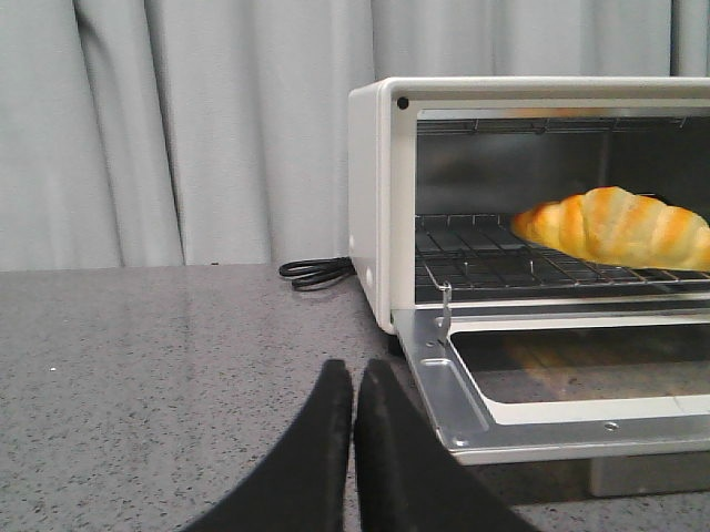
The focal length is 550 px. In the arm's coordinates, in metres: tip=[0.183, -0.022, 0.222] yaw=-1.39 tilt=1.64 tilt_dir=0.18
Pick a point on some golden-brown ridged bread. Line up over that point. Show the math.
Golden-brown ridged bread: pixel (607, 226)
Spot straight below the gripper: below the image
Offset right in the image ≈ 0.176 m
Offset up in the image ≈ 0.255 m
Image right, in the arm's axes = (cos(yaw), sin(yaw)) = (cos(-1.39), sin(-1.39)) = (0.180, -0.984)
Image up, in the arm's axes = (-sin(yaw), cos(yaw)) = (0.984, 0.180)
Move = offset right * image right + offset up * image up = 0.176 * (0.180, -0.984) + 0.255 * (0.984, 0.180) = (0.283, -0.127) m
Target = tip + move = (0.183, -0.022) + (0.283, -0.127) = (0.466, -0.149) m
Length of the move = sqrt(0.283^2 + (-0.127)^2) = 0.310 m
Lined up before the move (within 0.02 m)? 0.310 >= 0.02, so no
